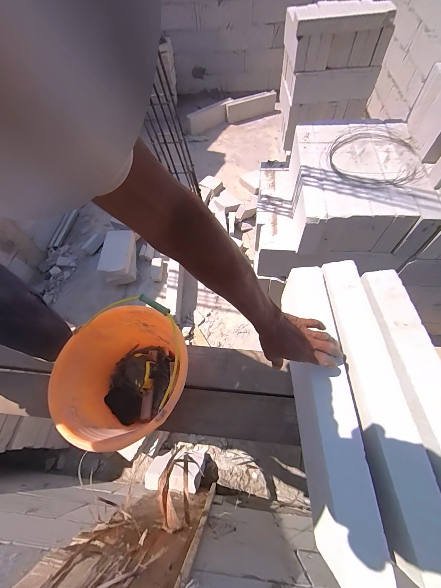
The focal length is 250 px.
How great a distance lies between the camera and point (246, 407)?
69.3 centimetres

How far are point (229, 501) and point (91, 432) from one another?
0.973 meters

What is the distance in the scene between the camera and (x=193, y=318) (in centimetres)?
174.9

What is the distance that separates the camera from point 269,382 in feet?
2.321

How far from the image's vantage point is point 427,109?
2.898ft

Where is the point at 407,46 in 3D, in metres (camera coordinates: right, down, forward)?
(1.292, -1.705, 1.739)

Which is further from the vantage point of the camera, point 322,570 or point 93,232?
point 93,232

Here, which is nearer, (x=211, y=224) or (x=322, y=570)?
(x=211, y=224)

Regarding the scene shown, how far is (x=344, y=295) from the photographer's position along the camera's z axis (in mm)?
596

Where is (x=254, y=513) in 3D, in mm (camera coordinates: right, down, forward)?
(137, 891, 1024)

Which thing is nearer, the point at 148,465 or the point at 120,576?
the point at 120,576

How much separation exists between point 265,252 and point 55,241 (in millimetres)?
1769

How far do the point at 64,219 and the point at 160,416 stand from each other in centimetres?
210.5

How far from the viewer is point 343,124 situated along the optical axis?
1.057 metres

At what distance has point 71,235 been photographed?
203.4cm

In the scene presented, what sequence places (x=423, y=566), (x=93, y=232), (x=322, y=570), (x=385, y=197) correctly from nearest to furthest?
(x=423, y=566) → (x=322, y=570) → (x=385, y=197) → (x=93, y=232)

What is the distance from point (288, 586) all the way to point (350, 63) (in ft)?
7.731

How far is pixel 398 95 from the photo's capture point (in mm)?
2012

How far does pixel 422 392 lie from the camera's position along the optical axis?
1.651ft

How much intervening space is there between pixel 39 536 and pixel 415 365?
1010mm

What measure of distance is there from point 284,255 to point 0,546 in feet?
3.843

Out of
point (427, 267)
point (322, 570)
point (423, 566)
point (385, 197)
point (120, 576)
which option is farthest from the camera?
point (427, 267)

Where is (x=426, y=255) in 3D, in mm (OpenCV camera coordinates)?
(782, -146, 957)
